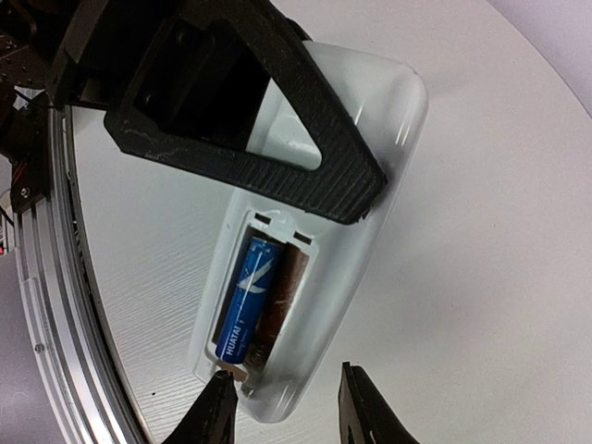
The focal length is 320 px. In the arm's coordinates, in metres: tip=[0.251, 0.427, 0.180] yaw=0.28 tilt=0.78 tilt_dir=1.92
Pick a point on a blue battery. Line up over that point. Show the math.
Blue battery: at (264, 253)
Going straight down, the gripper lands at: (287, 384)
Offset right in the image ~ -0.005 m
Offset up in the image ~ 0.041 m
Image right, in the arm's axes = (cos(yaw), sin(yaw)) = (cos(0.28), sin(0.28)) = (0.961, 0.276)
Image up, in the arm's axes = (-sin(yaw), cos(yaw)) = (-0.276, 0.961)
Move = offset right * image right + offset up * image up = -0.005 * (0.961, 0.276) + 0.041 * (-0.276, 0.961) = (-0.016, 0.038) m
New position = tip + move = (0.251, 0.427) + (-0.016, 0.038) = (0.235, 0.465) m
Length of the move = sqrt((-0.016)**2 + 0.038**2) = 0.041 m
Lined up to begin with (within 0.02 m)? 0.041 >= 0.02, so no
